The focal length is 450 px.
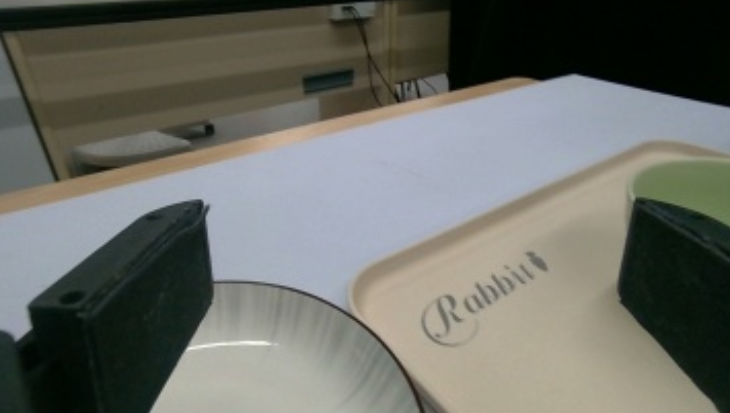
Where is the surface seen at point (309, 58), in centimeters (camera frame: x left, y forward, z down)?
(18.1, 143.9, -48.5)

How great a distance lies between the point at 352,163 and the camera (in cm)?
40.8

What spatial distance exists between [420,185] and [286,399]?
0.218 meters

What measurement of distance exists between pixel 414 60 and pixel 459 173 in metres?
1.371

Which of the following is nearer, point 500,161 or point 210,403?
point 210,403

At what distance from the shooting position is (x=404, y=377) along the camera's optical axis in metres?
0.166

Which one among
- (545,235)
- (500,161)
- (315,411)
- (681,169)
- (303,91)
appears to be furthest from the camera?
(303,91)

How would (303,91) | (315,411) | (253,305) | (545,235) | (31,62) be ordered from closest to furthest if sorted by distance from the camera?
1. (315,411)
2. (253,305)
3. (545,235)
4. (31,62)
5. (303,91)

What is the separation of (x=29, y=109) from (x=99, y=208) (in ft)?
3.278

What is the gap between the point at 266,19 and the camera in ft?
4.275

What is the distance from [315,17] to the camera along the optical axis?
1.383 metres

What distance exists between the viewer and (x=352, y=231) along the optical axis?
1.012 feet

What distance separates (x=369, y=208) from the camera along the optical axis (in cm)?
33.5

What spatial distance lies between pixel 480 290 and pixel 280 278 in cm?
11.4

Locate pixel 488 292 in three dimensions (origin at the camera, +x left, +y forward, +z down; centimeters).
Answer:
(-6.8, 24.8, 4.8)

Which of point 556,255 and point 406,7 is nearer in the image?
point 556,255

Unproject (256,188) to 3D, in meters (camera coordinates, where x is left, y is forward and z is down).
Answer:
(0.089, 0.366, -0.015)

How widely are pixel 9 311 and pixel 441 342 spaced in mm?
231

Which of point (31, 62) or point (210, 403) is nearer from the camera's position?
point (210, 403)

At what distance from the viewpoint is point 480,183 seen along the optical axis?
0.369 meters

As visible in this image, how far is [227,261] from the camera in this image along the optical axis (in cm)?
27.8

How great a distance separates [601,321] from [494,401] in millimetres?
80

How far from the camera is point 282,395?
0.187 m
